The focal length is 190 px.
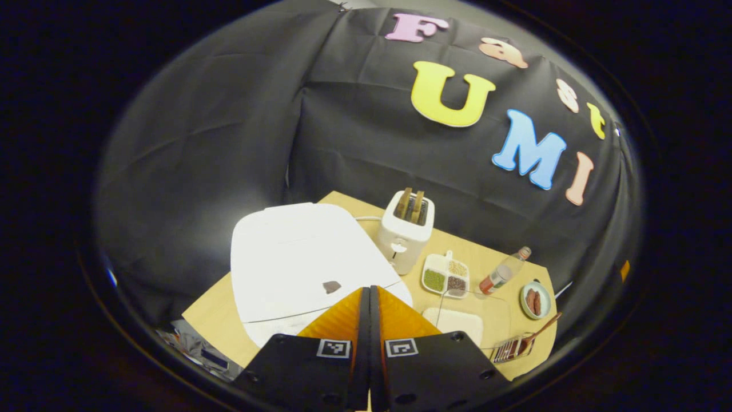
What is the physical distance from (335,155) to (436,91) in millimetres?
590

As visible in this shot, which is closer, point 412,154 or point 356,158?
point 412,154

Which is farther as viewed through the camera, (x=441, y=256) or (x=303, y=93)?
(x=303, y=93)

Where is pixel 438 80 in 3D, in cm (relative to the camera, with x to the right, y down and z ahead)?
(30.4, -61.1, 53.6)

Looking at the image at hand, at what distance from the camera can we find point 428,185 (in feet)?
2.59

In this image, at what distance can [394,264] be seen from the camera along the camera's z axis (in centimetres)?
52.2

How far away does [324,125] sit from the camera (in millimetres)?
803

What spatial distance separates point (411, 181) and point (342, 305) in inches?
30.24

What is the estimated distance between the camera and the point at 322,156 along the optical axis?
35.42 inches

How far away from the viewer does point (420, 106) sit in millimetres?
626

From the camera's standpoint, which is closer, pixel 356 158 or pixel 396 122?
pixel 396 122

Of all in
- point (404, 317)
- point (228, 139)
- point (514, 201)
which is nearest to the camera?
point (404, 317)

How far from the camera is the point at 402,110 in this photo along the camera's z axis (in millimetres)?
657

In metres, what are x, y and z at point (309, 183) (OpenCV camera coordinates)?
(-0.334, -0.170, 1.020)

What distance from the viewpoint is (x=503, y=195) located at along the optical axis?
0.67m

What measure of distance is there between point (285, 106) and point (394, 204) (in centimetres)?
74.0

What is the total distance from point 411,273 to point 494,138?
0.70 meters

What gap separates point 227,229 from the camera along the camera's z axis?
2.417ft

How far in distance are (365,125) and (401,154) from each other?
8.76 inches

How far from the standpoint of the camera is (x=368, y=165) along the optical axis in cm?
84.2

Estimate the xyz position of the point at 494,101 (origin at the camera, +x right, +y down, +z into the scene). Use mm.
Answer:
(545, -519, 498)

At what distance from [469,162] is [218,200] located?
3.723 feet

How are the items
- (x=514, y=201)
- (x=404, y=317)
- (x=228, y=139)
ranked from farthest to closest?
1. (x=514, y=201)
2. (x=228, y=139)
3. (x=404, y=317)
